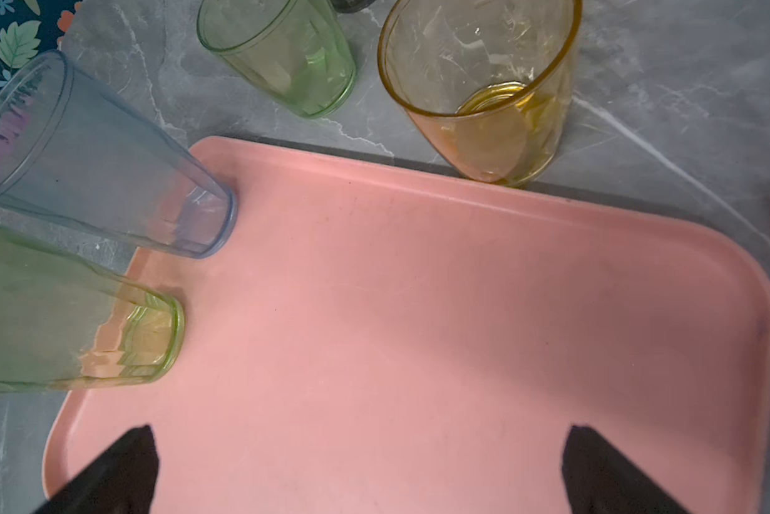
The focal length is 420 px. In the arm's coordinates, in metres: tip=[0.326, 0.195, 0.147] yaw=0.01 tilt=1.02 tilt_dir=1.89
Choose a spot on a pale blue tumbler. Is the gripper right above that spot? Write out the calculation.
Pale blue tumbler: pixel (67, 159)
Where the gripper would land: (478, 444)
Gap right in the picture ≈ -0.155 m
Gap up in the picture ≈ 0.120 m
Picture right, in the arm's axes = (cos(yaw), sin(yaw)) = (cos(0.01), sin(0.01)) = (1.000, 0.010)
Picture up, in the arm's axes = (-sin(yaw), cos(yaw)) = (-0.010, 1.000)
Move = gap right × picture right + gap up × picture up = -0.155 × (1.000, 0.010) + 0.120 × (-0.010, 1.000) = (-0.156, 0.118) m
New position = tip + move = (0.326, 0.195) + (-0.156, 0.118) = (0.170, 0.313) m
Length of the move = √((-0.156)² + 0.118²) = 0.196 m
Lined up (within 0.02 m)? 0.196 ≥ 0.02, so no
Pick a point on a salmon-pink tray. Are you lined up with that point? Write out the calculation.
Salmon-pink tray: pixel (422, 318)
Where the gripper would land: (478, 444)
Gap right in the picture ≈ -0.020 m
Gap up in the picture ≈ 0.057 m
Picture right, in the arm's axes = (cos(yaw), sin(yaw)) = (cos(0.01), sin(0.01)) = (1.000, 0.010)
Picture up, in the arm's axes = (-sin(yaw), cos(yaw)) = (-0.010, 1.000)
Move = gap right × picture right + gap up × picture up = -0.020 × (1.000, 0.010) + 0.057 × (-0.010, 1.000) = (-0.021, 0.057) m
New position = tip + move = (0.326, 0.195) + (-0.021, 0.057) = (0.305, 0.252) m
Length of the move = √((-0.021)² + 0.057²) = 0.061 m
Lined up (within 0.02 m)? 0.061 ≥ 0.02, so no
